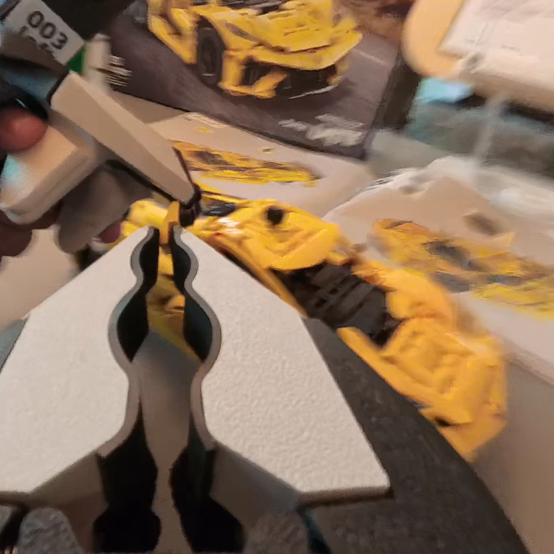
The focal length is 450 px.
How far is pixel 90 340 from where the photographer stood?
83 mm

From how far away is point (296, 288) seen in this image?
0.917ft

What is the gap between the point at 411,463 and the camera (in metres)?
0.074

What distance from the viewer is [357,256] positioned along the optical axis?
297 mm

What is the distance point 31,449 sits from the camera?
6.2 centimetres

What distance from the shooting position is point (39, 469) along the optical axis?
60 mm

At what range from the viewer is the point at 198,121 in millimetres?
585

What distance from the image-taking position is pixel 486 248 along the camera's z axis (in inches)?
17.26

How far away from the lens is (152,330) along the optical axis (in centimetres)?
27.4
